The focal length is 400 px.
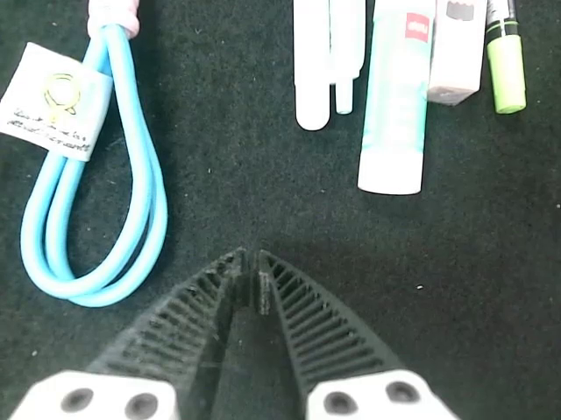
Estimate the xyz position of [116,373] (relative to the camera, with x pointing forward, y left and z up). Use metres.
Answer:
(0.082, 0.033, -0.034)

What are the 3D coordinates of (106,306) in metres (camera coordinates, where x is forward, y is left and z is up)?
(0.145, 0.062, -0.037)

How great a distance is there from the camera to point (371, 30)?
148 millimetres

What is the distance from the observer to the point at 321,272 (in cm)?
14.9

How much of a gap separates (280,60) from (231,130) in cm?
3.2

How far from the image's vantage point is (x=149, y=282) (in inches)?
5.76

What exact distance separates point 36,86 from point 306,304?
11.4 centimetres

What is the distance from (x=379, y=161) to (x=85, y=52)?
11.2 centimetres

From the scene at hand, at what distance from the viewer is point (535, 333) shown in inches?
5.99

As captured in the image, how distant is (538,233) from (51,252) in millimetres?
179

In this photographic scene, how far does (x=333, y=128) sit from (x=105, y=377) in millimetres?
109

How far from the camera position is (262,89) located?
0.148 metres

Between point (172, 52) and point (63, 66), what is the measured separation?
3.7cm

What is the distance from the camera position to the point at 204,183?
0.148 metres

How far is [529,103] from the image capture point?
15.3 centimetres

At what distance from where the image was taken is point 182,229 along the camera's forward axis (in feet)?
0.483

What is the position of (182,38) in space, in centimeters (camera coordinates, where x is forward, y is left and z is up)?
(14.8, 3.4, 6.2)

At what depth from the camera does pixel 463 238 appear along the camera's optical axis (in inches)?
5.97
